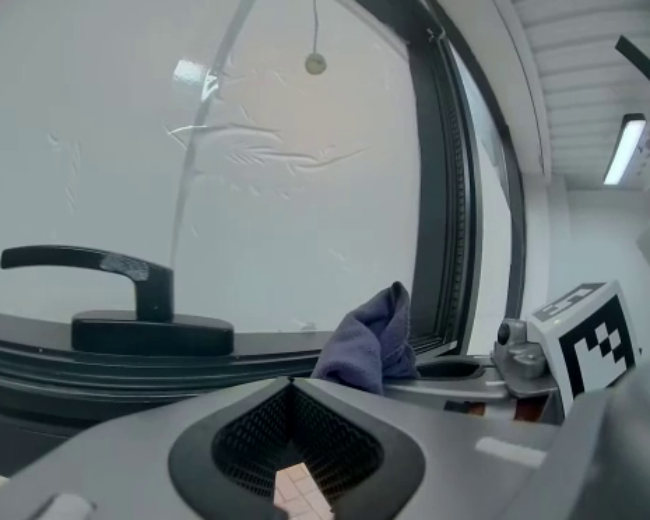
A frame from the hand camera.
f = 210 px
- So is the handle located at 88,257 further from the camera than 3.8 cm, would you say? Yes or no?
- Yes.
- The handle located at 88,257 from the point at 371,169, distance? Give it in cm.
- Best guess: 34.0 cm.
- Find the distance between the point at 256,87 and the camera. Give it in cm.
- 19.4 cm.
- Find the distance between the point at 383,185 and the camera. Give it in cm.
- Roughly 33.1 cm from the viewpoint.
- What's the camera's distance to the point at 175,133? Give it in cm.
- Depth: 14.6 cm.
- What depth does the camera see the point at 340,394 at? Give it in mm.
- Maybe 84 mm.
